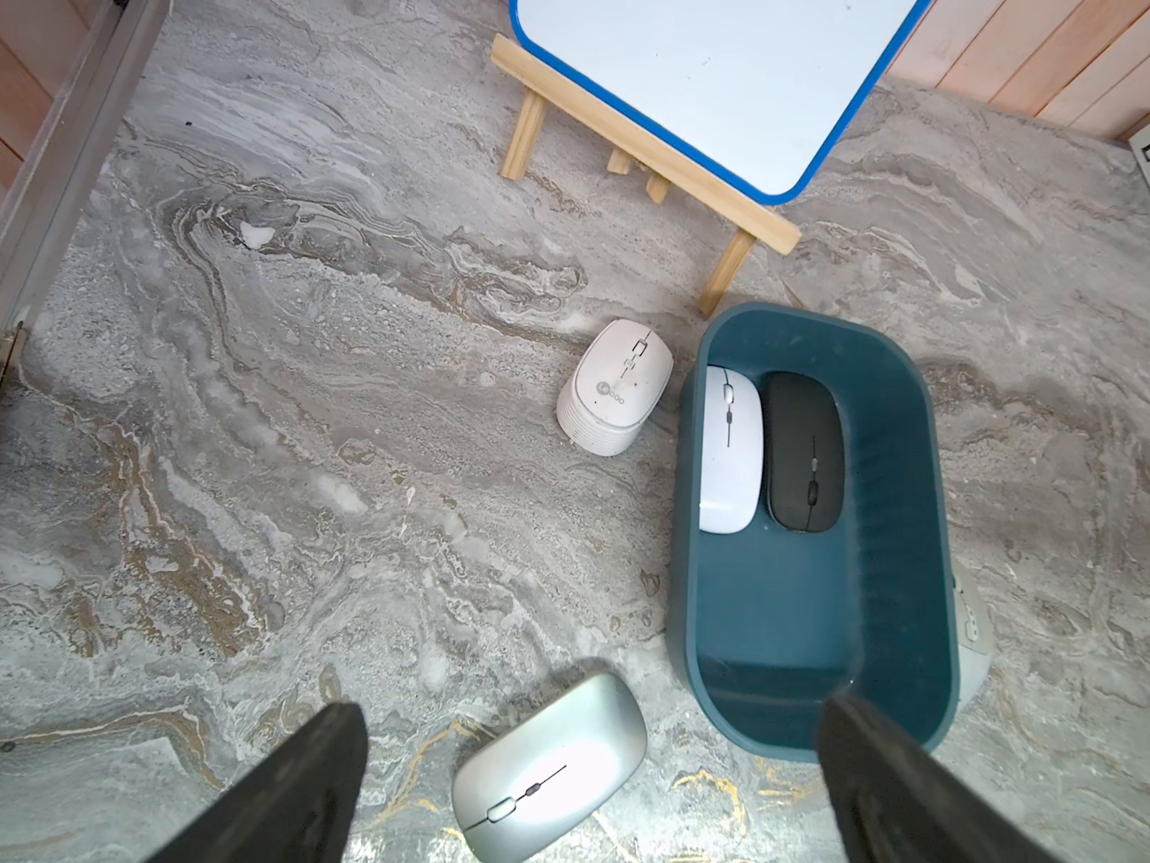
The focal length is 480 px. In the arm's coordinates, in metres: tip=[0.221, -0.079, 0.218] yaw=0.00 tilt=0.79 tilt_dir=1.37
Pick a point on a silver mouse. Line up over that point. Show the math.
Silver mouse: at (530, 786)
Spot straight below the gripper: (527, 636)
Offset right in the picture ≈ 0.004 m
Offset up in the picture ≈ -0.069 m
Picture right, in the arm's axes = (cos(yaw), sin(yaw)) = (cos(0.00), sin(0.00)) = (1.000, 0.000)
Picture up, in the arm's axes = (-sin(yaw), cos(yaw)) = (0.000, 1.000)
Move = offset right * picture right + offset up * picture up = 0.004 * (1.000, 0.000) + (-0.069) * (0.000, 1.000) = (0.004, -0.069) m
Target = tip + move = (0.221, -0.079) + (0.004, -0.069) = (0.225, -0.148) m
Distance to move = sqrt(0.004^2 + (-0.069)^2) = 0.069 m
Already lined up (within 0.02 m)? 0.069 >= 0.02, so no
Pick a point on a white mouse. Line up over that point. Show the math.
White mouse: at (731, 444)
Spot straight below the gripper: (527, 636)
Offset right in the picture ≈ 0.124 m
Offset up in the picture ≈ 0.108 m
Picture right, in the arm's axes = (cos(yaw), sin(yaw)) = (cos(0.00), sin(0.00)) = (1.000, 0.000)
Picture up, in the arm's axes = (-sin(yaw), cos(yaw)) = (0.000, 1.000)
Move = offset right * picture right + offset up * picture up = 0.124 * (1.000, 0.000) + 0.108 * (0.000, 1.000) = (0.124, 0.108) m
Target = tip + move = (0.221, -0.079) + (0.124, 0.108) = (0.345, 0.029) m
Distance to move = sqrt(0.124^2 + 0.108^2) = 0.164 m
Already lined up (within 0.02 m)? 0.164 >= 0.02, so no
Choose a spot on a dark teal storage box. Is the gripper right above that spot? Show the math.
Dark teal storage box: at (798, 615)
Spot straight below the gripper: (527, 636)
Offset right in the picture ≈ 0.178 m
Offset up in the picture ≈ 0.010 m
Picture right, in the arm's axes = (cos(yaw), sin(yaw)) = (cos(0.00), sin(0.00)) = (1.000, 0.000)
Picture up, in the arm's axes = (-sin(yaw), cos(yaw)) = (0.000, 1.000)
Move = offset right * picture right + offset up * picture up = 0.178 * (1.000, 0.000) + 0.010 * (0.000, 1.000) = (0.178, 0.010) m
Target = tip + move = (0.221, -0.079) + (0.178, 0.010) = (0.399, -0.069) m
Distance to move = sqrt(0.178^2 + 0.010^2) = 0.178 m
Lined up (within 0.02 m)? 0.178 >= 0.02, so no
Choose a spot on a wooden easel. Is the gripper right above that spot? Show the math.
Wooden easel: at (640, 148)
Spot straight below the gripper: (527, 636)
Offset right in the picture ≈ 0.052 m
Offset up in the picture ≈ 0.267 m
Picture right, in the arm's axes = (cos(yaw), sin(yaw)) = (cos(0.00), sin(0.00)) = (1.000, 0.000)
Picture up, in the arm's axes = (-sin(yaw), cos(yaw)) = (0.000, 1.000)
Move = offset right * picture right + offset up * picture up = 0.052 * (1.000, 0.000) + 0.267 * (0.000, 1.000) = (0.052, 0.267) m
Target = tip + move = (0.221, -0.079) + (0.052, 0.267) = (0.273, 0.188) m
Distance to move = sqrt(0.052^2 + 0.267^2) = 0.272 m
Lined up (within 0.02 m)? 0.272 >= 0.02, so no
